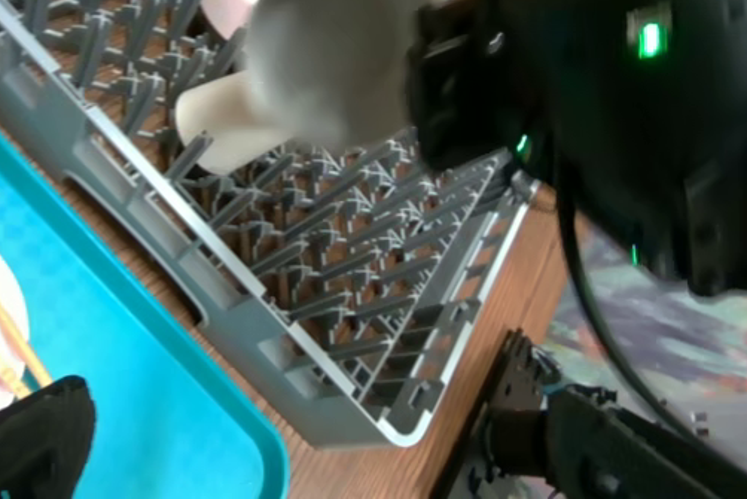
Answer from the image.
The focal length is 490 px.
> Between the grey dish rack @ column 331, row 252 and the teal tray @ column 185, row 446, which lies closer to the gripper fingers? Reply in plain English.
The teal tray.
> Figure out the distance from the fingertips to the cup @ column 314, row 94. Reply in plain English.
That's about 25.0 cm.
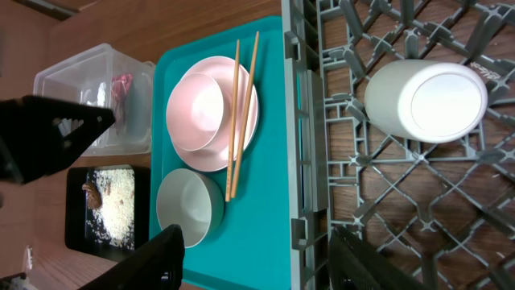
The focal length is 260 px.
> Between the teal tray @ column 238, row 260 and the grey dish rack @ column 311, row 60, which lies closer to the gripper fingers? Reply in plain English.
The grey dish rack.
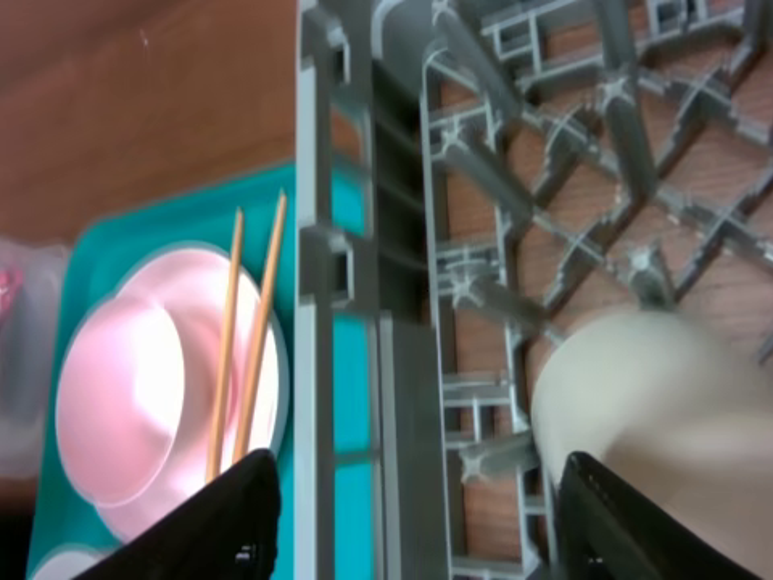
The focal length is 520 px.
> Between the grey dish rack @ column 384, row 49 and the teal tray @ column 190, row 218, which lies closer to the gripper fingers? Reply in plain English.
The grey dish rack.
